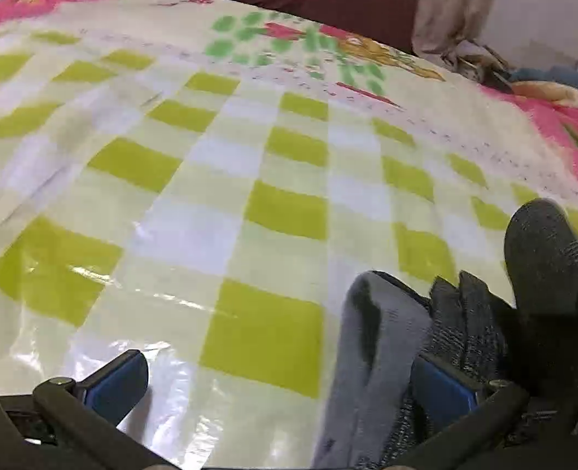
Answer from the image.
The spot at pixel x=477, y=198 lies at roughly 0.425 meters from the camera.
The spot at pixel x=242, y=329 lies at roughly 0.187 meters from the camera.
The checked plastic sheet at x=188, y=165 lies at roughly 0.290 meters from the camera.
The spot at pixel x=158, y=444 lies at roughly 0.132 meters from the camera.
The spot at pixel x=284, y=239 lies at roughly 0.254 meters from the camera.
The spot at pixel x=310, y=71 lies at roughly 0.597 meters from the camera.
